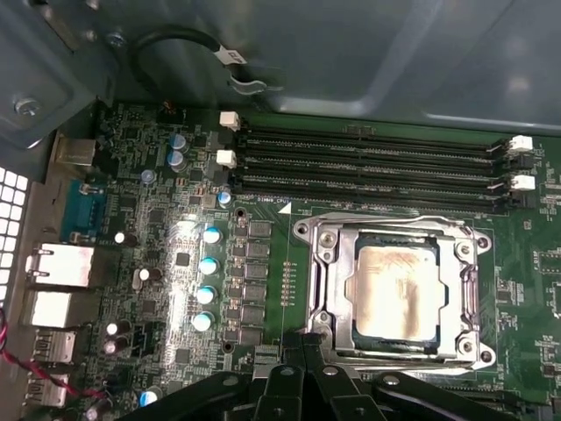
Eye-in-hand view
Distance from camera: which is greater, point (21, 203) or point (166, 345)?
point (166, 345)
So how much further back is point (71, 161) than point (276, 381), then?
5.2cm
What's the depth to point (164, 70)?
15.7cm
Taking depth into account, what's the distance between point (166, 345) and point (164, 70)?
12.9cm
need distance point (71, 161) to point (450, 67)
17.0cm
